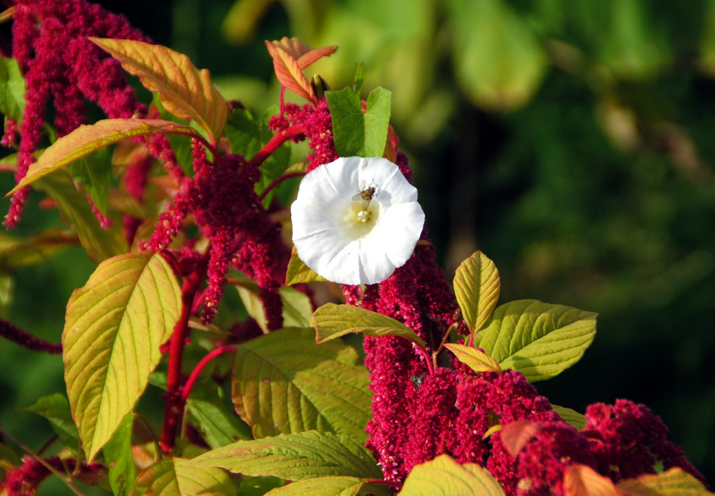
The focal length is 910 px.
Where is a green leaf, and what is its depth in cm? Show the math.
Location: (116, 340)
Edge pixels: (88, 459), (145, 251)
Size in pixels = √((145 - 88)² + (459 - 251)²) = 216 px
Real size ≈ 8.8 cm
Depth = focal length × real size / size in pixels = 910 × 8.8 / 216 = 37.1 cm
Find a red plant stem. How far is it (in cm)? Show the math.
Location: (177, 359)
Edge pixels: (165, 451), (194, 271)
Size in pixels = √((194 - 165)² + (451 - 271)²) = 182 px
Real size ≈ 8.4 cm
Depth = focal length × real size / size in pixels = 910 × 8.4 / 182 = 42.0 cm
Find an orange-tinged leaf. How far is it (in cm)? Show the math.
Location: (93, 143)
Edge pixels: (6, 194), (188, 126)
Size in pixels = √((188 - 6)² + (194 - 126)²) = 194 px
Real size ≈ 7.6 cm
Depth = focal length × real size / size in pixels = 910 × 7.6 / 194 = 35.6 cm
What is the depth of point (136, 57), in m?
0.38
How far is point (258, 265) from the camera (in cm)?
38.9
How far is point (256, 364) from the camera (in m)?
0.41
